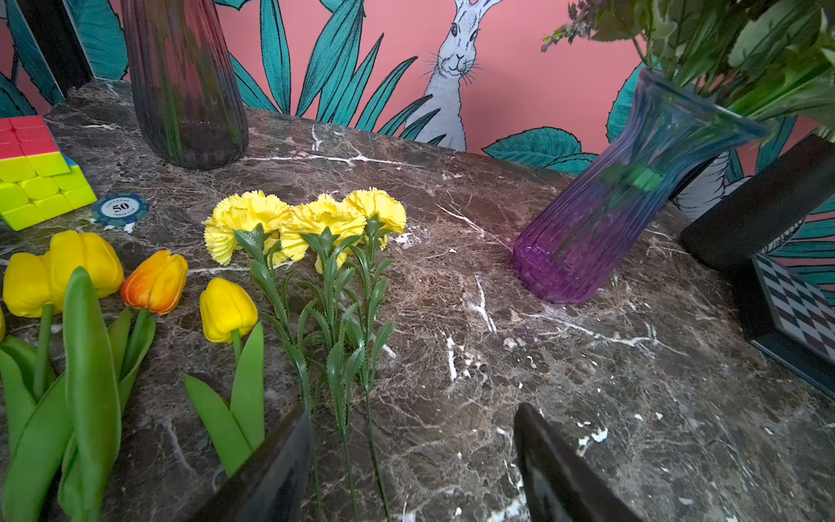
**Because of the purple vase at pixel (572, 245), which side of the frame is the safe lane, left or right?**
left

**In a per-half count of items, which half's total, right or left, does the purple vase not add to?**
left

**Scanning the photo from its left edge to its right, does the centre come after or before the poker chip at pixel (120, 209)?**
after

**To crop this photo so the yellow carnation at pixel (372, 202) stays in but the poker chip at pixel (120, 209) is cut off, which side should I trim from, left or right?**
left

